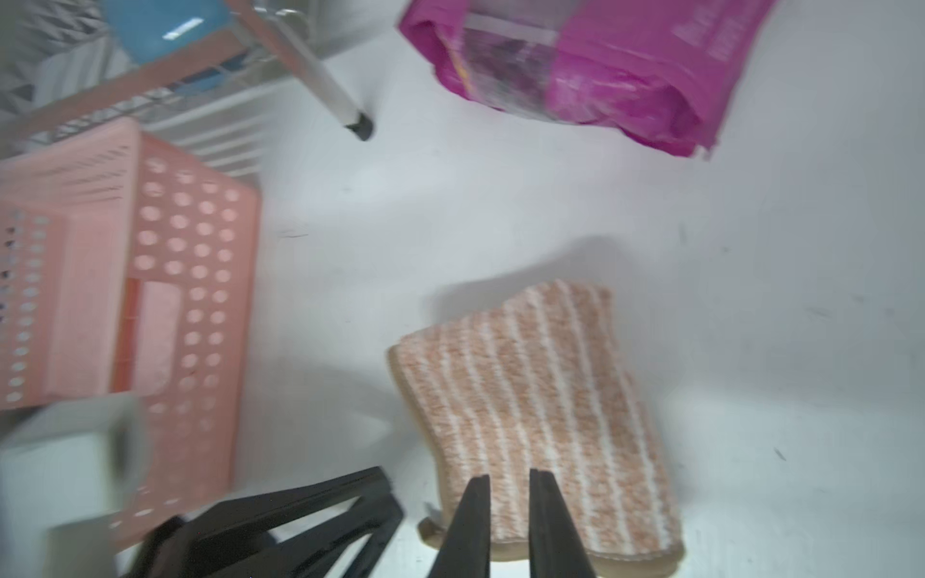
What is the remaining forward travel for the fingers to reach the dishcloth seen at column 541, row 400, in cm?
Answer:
5.5
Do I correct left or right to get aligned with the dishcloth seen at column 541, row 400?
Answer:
right
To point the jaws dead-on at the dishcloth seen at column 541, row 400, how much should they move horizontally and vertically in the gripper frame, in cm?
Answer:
right: 2.4; down: 2.1
